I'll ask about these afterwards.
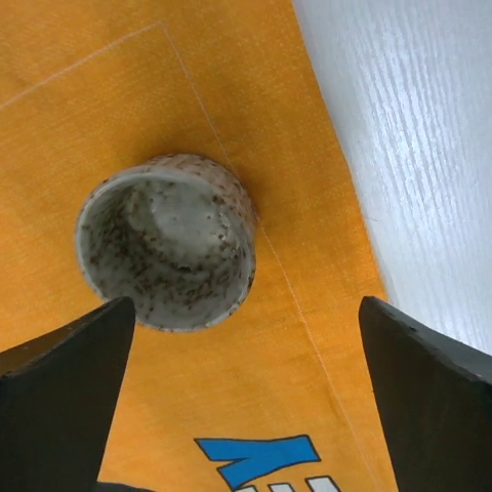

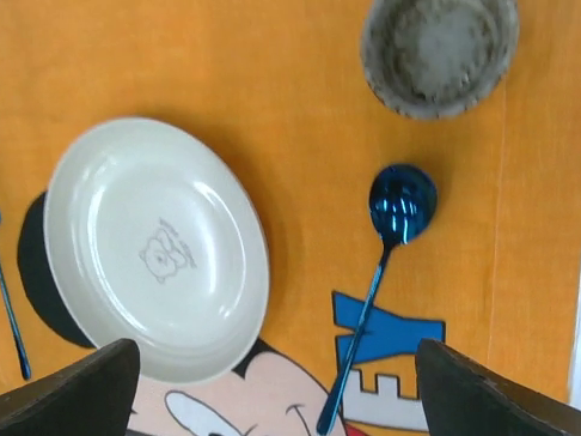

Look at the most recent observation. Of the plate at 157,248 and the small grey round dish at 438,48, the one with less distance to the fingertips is the small grey round dish.
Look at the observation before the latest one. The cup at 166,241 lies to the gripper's left.
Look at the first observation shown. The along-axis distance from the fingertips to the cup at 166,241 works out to 0.045 m.
